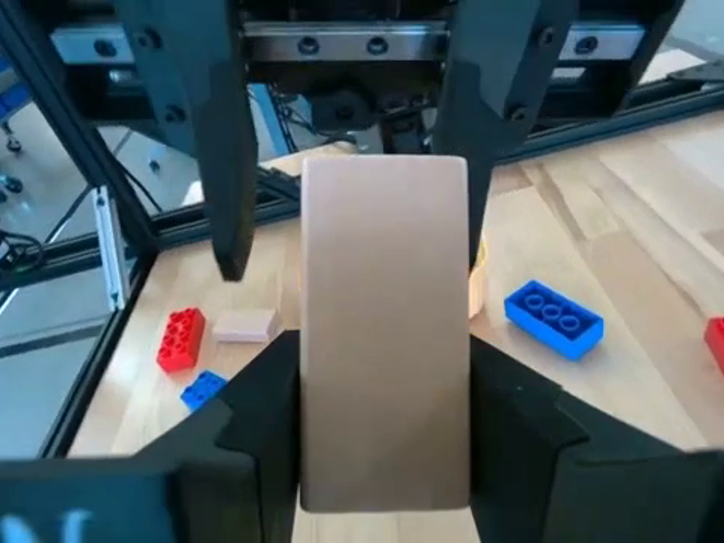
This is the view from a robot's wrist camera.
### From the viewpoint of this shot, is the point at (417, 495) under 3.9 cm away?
no

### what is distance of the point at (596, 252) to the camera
about 43.6 cm

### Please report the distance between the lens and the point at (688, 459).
about 4.4 cm

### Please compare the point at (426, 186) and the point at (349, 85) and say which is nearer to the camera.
the point at (426, 186)

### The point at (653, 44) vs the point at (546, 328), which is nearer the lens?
the point at (653, 44)

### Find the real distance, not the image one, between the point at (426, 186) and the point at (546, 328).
about 30.8 cm

